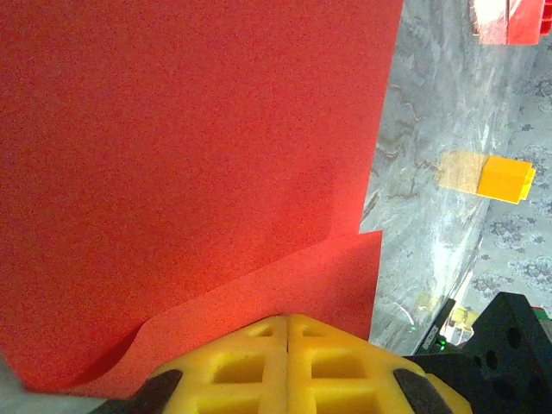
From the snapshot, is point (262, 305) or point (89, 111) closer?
point (89, 111)

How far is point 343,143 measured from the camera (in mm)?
93

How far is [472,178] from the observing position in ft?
1.011

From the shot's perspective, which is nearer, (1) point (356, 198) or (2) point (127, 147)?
(2) point (127, 147)

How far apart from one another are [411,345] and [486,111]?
0.213 meters

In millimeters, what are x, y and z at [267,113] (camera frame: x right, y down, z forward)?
(-2, -19, 67)

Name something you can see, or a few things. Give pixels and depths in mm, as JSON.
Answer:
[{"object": "yellow block", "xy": [504, 178], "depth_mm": 331}, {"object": "paper", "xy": [191, 155], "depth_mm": 56}]

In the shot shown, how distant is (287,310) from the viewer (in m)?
0.093

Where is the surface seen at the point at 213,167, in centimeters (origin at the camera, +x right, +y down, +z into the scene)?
(-1.2, -0.7, 6.1)

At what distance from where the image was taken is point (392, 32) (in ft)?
0.316

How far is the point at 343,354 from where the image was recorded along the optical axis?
0.070m

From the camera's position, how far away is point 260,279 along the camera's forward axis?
0.081 m

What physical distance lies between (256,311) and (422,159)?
120mm

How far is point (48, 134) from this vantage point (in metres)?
0.040

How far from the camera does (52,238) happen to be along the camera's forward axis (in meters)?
0.044

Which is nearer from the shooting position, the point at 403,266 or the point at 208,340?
the point at 208,340

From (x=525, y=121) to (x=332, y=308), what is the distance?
1.890ft

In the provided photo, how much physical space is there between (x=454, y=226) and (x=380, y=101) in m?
0.238
